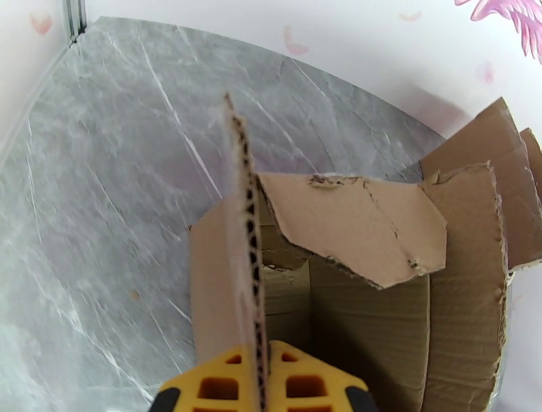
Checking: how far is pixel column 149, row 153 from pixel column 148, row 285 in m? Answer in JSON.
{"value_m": 0.15}
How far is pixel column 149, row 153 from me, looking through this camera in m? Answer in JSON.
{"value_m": 0.31}
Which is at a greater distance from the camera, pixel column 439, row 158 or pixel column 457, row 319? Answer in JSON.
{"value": "pixel column 439, row 158"}
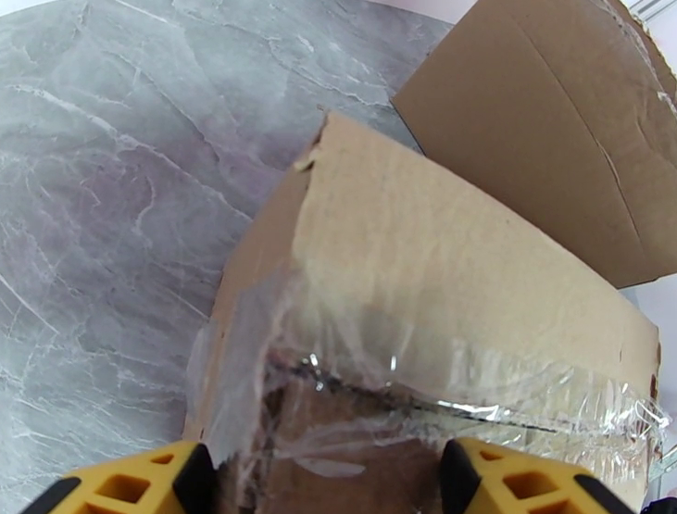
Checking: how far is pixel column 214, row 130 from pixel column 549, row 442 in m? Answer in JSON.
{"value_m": 0.27}
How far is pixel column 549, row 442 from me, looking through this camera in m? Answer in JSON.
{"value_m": 0.11}
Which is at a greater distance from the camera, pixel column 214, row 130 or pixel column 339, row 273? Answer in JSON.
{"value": "pixel column 214, row 130"}
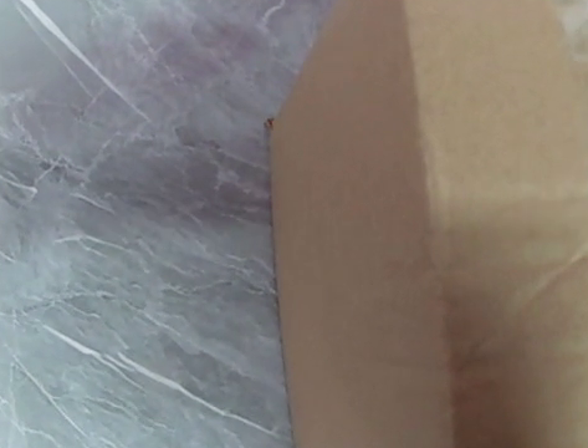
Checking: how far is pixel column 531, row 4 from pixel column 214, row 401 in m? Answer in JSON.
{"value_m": 0.21}
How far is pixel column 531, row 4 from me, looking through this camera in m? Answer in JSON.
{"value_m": 0.11}
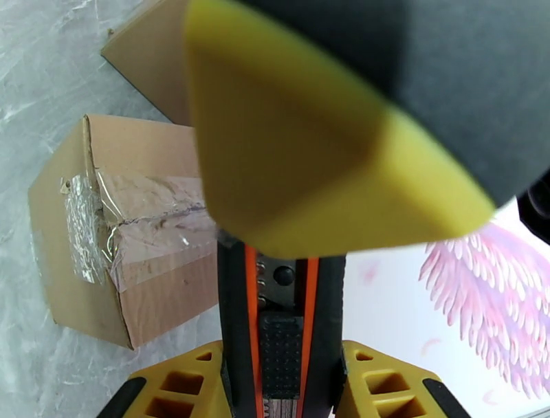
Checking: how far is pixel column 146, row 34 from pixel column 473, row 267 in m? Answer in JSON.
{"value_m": 0.68}
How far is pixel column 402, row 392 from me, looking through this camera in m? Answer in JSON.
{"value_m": 0.06}
